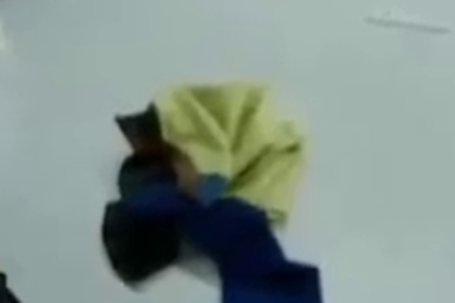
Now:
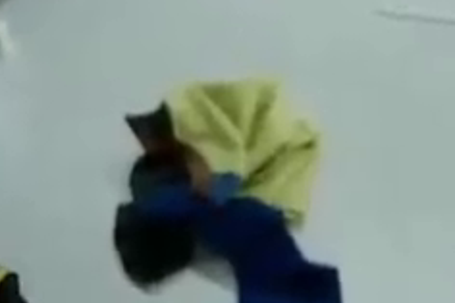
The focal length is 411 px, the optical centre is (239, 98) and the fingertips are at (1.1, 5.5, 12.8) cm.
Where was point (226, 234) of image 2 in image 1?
[211, 233]
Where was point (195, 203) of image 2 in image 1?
[182, 203]
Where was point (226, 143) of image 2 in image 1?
[212, 145]
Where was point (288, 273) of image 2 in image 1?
[270, 271]
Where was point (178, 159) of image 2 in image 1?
[165, 159]
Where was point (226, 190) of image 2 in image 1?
[212, 191]
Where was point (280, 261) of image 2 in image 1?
[263, 260]
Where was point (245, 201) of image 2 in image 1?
[231, 202]
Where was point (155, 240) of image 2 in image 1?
[142, 237]
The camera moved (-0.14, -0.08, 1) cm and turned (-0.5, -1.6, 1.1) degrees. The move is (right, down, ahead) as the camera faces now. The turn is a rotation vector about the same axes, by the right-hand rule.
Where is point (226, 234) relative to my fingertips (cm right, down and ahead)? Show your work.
Match in image 1: (211, 233)
Lens distortion: small
With the camera's turn undone = (211, 233) rotated by (0.5, 1.6, -1.1) degrees = (225, 229)
Disparity in y = 229 - 234 = -5 px, too small to triangulate
Estimated depth ≈ 29.5 cm
Right of the camera ≈ -1.0 cm
Down from the camera ≈ 10.2 cm
Offset = (right, down, depth) - fingertips = (-1.0, 10.2, 29.5) - (1.1, 5.5, 12.8) = (-2.1, 4.7, 16.7) cm
Between the fingers? no
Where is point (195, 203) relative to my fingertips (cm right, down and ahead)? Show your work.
Match in image 1: (182, 203)
Lens distortion: small
With the camera's turn undone = (182, 203) rotated by (0.5, 1.6, -1.1) degrees = (196, 200)
Disparity in y = 200 - 203 = -3 px, too small to triangulate
Estimated depth ≈ 30.8 cm
Right of the camera ≈ -3.4 cm
Down from the camera ≈ 8.1 cm
Offset = (right, down, depth) - fingertips = (-3.4, 8.1, 30.8) - (1.1, 5.5, 12.8) = (-4.5, 2.6, 18.0) cm
Between the fingers? no
